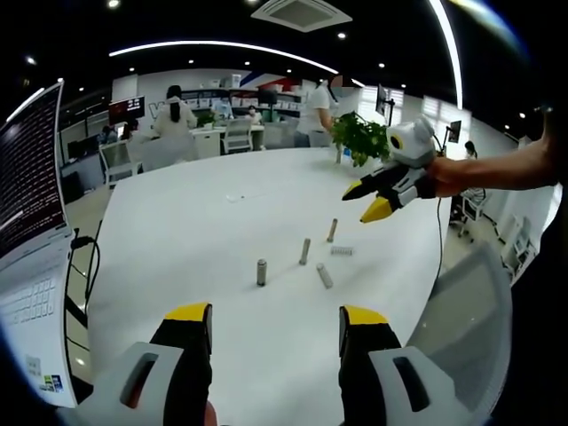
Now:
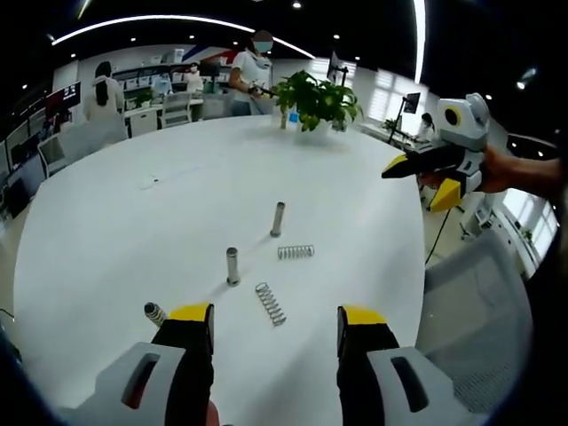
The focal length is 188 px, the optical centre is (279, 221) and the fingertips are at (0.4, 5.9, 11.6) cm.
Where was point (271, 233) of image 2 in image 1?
[327, 239]
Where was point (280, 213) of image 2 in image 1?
[334, 226]
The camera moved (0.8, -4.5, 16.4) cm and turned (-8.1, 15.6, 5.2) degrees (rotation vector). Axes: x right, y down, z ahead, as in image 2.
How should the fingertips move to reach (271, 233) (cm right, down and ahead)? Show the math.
In image 1: (327, 239)
Lens distortion: small
With the camera's turn undone = (327, 239) rotated by (8.1, -15.6, -5.2) degrees = (275, 210)
Shift in y = 210 - 233 = -23 px
Pixels from centre = 210 - 221 = -11 px
Depth = (focal length × move down - pixels from centre × move ahead) / shift = (188 × (-4.5) - (-11) × 16.4) / (-23) = (-846 - (-180.4)) / (-23) = -665.6 / (-23) = 28.9 cm
Right of the camera = (x - centre x) × depth / focal length = (271 - 279) × 28.9 / 188 = -1.2 cm
Down from the camera = (y - centre y) × depth / focal length = (233 - 221) × 28.9 / 188 = 1.8 cm
Offset = (right, down, depth) - fingertips = (-1.2, 1.8, 28.9) - (0.4, 5.9, 11.6) = (-1.6, -4.1, 17.3) cm
Would closing now pinch that exact spot? no
